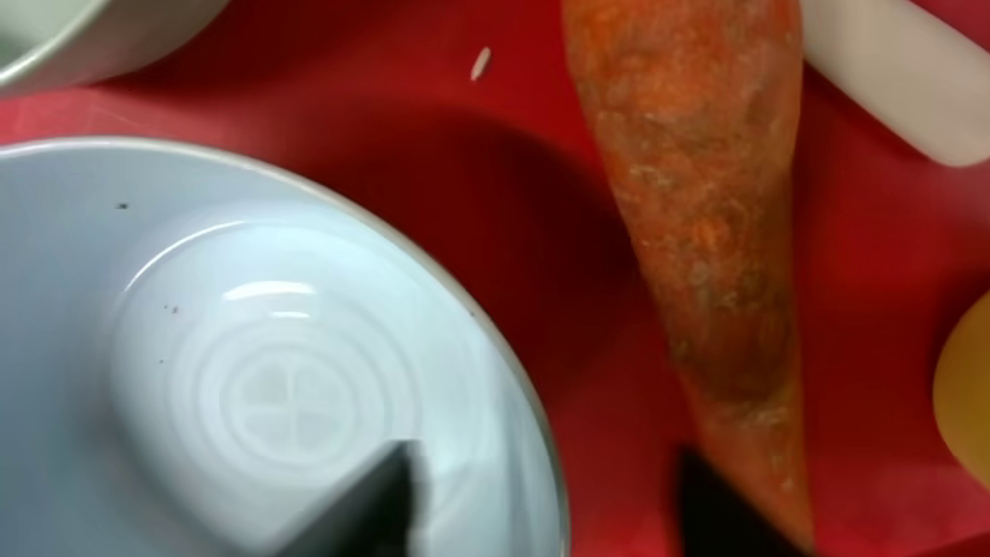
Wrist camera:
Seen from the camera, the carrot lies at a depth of 80 millimetres.
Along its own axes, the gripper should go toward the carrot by 20 millimetres to the right and 69 millimetres up.
